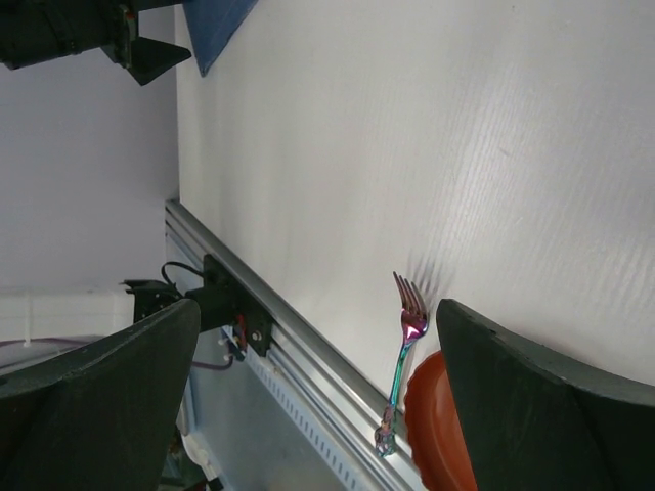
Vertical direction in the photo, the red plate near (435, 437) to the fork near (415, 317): up.
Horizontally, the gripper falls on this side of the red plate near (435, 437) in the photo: left
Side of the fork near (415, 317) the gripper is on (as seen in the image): left
